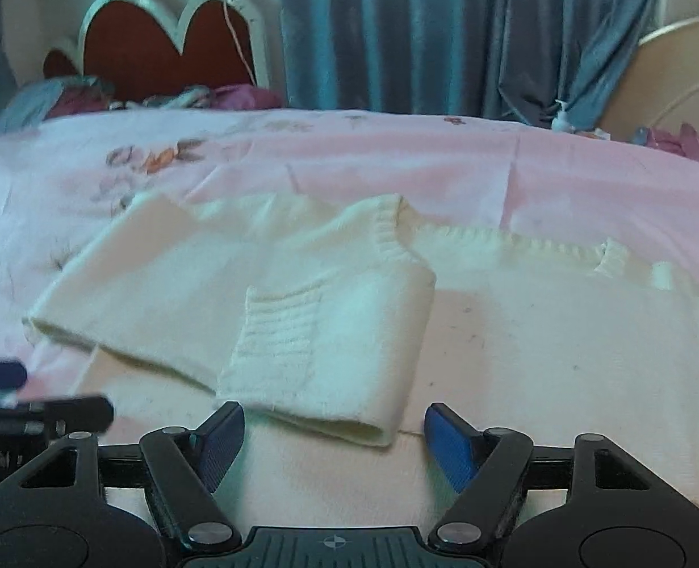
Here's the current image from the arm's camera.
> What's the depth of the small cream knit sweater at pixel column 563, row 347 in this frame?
~186 millimeters
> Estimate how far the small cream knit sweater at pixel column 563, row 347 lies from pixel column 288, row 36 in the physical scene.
~1517 millimeters
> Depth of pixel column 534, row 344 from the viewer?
~189 millimeters
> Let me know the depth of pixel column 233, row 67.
~1487 millimeters
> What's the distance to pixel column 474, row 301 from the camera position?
~214 millimeters
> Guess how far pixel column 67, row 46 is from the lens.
~1565 millimeters
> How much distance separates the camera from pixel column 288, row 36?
~1338 millimeters
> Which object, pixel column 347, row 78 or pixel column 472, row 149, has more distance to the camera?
pixel column 347, row 78
